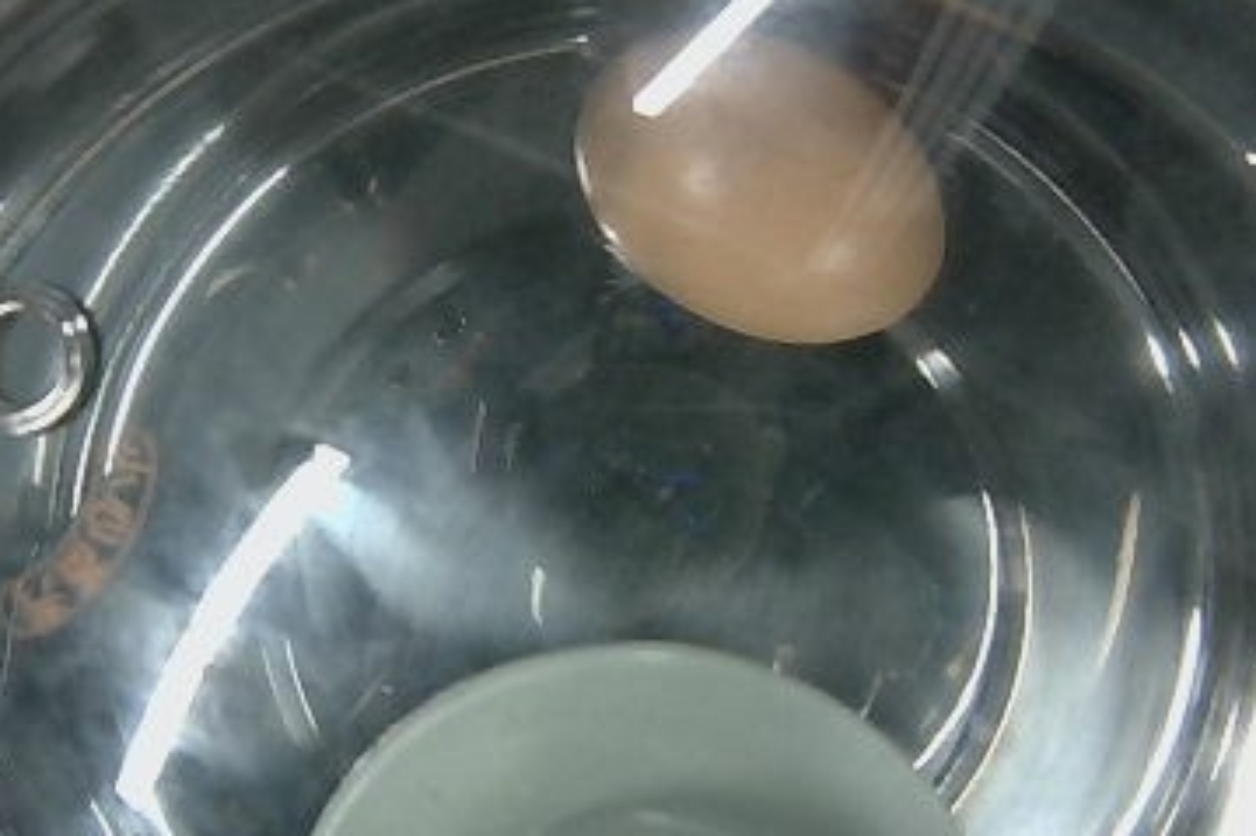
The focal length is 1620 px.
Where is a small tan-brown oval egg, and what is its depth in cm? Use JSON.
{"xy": [778, 201], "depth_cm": 21.5}
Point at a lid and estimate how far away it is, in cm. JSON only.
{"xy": [208, 390], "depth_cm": 20.8}
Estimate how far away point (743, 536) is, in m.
0.234
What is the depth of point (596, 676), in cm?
15.9
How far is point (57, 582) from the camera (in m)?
0.208
